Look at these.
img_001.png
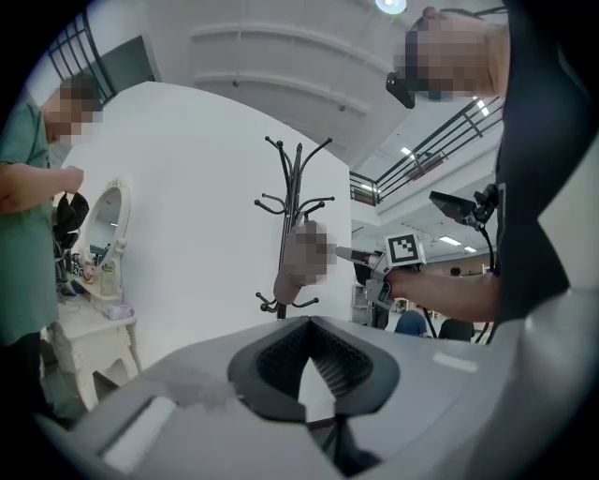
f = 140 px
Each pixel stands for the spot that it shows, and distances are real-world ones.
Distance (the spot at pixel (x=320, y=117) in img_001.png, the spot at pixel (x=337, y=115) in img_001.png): 563 mm
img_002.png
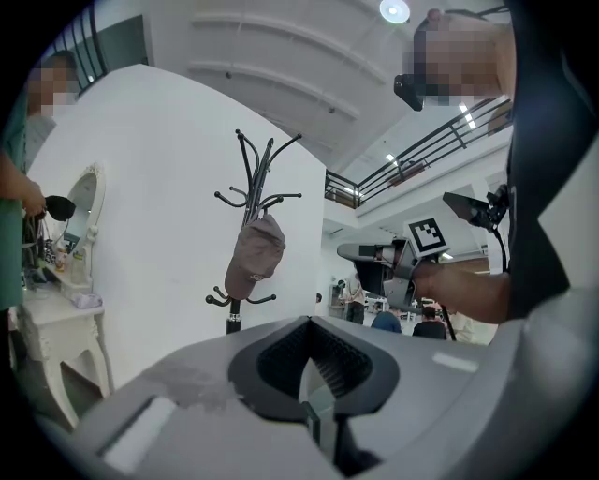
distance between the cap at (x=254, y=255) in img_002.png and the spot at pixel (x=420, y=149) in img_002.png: 3901 mm
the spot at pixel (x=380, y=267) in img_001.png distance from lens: 263 mm
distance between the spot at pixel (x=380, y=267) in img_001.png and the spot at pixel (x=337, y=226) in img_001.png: 655 mm
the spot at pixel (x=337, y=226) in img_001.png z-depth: 896 mm
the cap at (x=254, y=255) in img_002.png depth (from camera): 384 mm
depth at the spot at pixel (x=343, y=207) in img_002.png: 3074 mm
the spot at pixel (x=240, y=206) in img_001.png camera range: 763 mm
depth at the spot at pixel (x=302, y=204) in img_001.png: 573 mm
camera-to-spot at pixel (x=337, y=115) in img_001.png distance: 3608 mm
